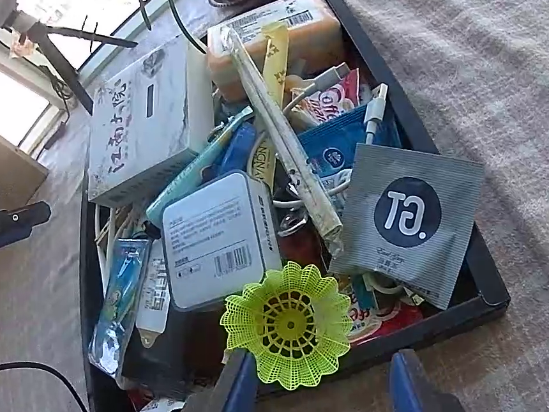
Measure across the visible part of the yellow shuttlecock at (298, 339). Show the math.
Actual size ≈ 5.8 cm
Edge pixels: (257, 283), (325, 376)
Apparent size = √((325 − 257)² + (376 − 283)²) = 115 px
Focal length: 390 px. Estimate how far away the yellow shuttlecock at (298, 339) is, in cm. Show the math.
Distance from the camera = focal length × actual size / apparent size = 390 × 5.8 / 115 = 19.7 cm
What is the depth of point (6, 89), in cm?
49.1
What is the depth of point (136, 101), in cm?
28.3
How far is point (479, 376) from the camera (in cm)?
20.9
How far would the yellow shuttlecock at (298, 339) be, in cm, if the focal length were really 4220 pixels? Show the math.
Distance from the camera = focal length × actual size / apparent size = 4220 × 5.8 / 115 = 212.8 cm
